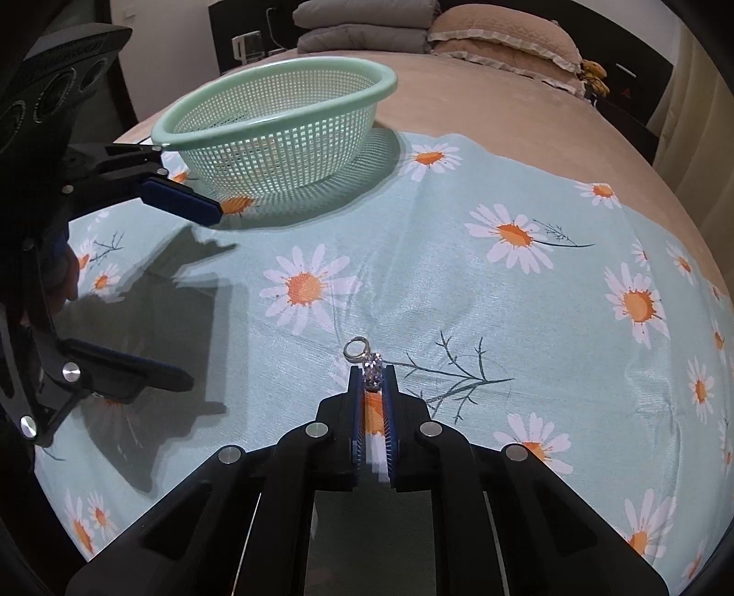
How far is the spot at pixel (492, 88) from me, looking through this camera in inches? 17.0 inches.
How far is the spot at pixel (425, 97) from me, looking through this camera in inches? 13.2 inches.
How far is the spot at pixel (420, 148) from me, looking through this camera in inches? 8.5 inches.
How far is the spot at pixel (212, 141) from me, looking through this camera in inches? 4.8 inches.
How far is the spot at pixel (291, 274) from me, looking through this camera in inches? 6.1 inches.
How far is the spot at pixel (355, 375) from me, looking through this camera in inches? 4.5 inches.
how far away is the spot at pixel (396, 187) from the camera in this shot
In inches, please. 7.5 inches.
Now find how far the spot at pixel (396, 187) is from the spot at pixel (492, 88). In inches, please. 20.6 inches.
